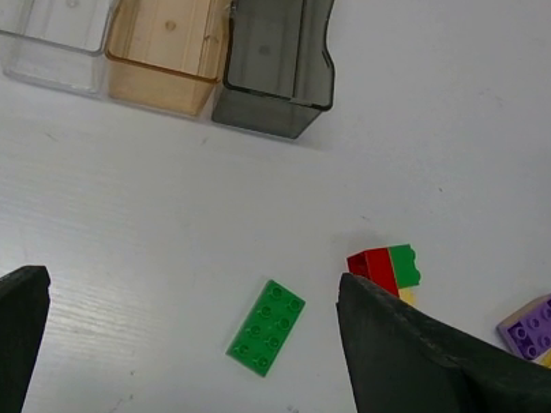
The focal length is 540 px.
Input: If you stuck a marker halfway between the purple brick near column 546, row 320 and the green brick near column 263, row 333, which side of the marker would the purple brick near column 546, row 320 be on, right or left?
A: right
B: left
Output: A: right
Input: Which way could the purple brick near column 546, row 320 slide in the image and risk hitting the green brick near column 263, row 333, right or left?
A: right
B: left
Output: B: left
